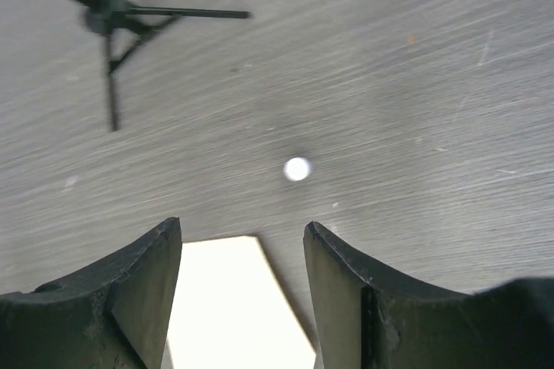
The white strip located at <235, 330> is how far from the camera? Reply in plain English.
About 33.7 cm.
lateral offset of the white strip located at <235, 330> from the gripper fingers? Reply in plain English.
That's 1.0 cm to the left.
